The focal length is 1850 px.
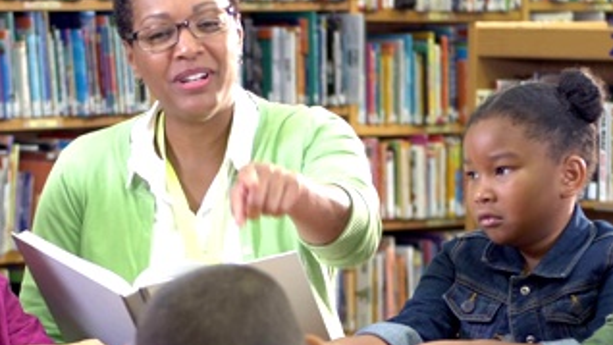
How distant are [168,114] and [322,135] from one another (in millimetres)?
253

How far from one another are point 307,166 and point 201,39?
0.86 feet

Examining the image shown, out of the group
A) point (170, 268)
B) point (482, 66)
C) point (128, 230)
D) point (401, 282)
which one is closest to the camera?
point (170, 268)

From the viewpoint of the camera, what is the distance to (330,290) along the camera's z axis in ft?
10.1

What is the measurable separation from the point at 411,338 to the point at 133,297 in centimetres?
44

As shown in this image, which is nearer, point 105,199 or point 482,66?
point 105,199

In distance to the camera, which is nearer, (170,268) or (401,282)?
(170,268)

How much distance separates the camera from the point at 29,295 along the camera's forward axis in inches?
117

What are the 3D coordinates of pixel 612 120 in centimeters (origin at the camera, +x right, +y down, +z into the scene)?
(76, -13, 464)

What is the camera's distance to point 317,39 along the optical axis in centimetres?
610

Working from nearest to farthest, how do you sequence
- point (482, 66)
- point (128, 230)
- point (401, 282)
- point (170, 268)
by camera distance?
point (170, 268), point (128, 230), point (482, 66), point (401, 282)

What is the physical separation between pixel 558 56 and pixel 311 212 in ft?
6.79

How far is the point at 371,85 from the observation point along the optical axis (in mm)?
6393

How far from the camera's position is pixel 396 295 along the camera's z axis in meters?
6.47

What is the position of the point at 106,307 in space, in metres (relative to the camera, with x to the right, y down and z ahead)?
(-0.28, 0.19, 2.57)

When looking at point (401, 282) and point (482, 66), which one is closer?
point (482, 66)

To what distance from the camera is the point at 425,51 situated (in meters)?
6.53

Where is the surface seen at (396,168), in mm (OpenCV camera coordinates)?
(312, -13, 6467)

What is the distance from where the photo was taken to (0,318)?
108 inches

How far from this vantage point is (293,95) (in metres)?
6.06

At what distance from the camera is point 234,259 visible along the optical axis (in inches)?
115

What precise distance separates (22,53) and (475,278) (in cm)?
276

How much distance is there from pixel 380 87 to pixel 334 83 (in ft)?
0.98
